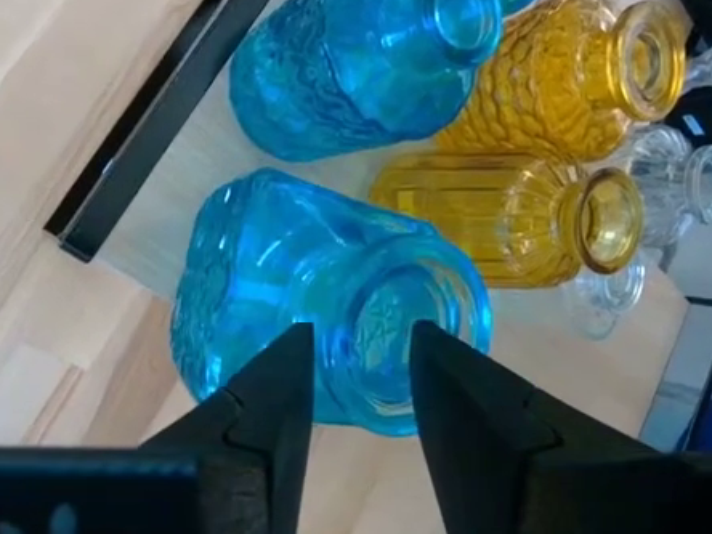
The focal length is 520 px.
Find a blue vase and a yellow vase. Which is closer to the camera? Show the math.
Blue vase: at (355, 64), depth ≈ 15.4 cm
Yellow vase: at (539, 218), depth ≈ 18.5 cm
Comparison: 15.4 < 18.5
Closer to the camera: blue vase
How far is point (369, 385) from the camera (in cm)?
11.8
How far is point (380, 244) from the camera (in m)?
0.125
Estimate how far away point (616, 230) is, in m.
0.180
